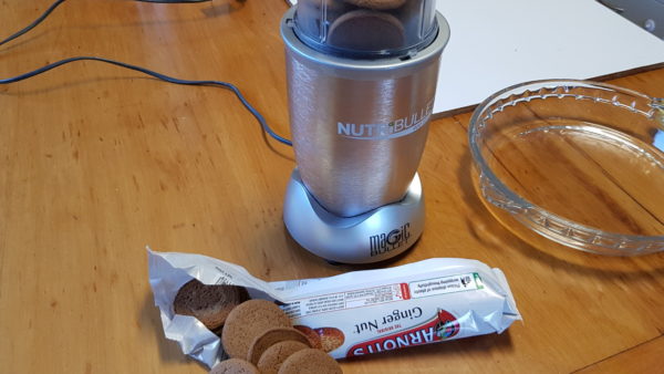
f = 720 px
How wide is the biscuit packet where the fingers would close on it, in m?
0.06 m.
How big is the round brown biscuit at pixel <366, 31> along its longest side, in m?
0.05 m.
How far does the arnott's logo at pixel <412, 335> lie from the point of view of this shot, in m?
0.53 m.
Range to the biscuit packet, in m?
0.54 m.
